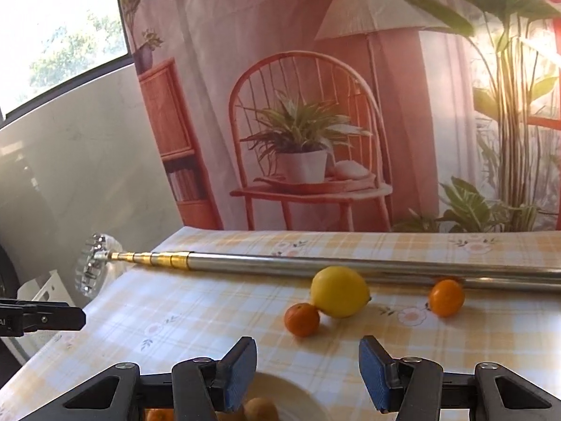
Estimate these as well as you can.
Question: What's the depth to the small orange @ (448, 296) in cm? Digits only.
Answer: 34.0

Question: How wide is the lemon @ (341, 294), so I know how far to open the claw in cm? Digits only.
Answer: 5.9

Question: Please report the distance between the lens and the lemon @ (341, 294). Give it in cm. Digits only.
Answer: 36.5

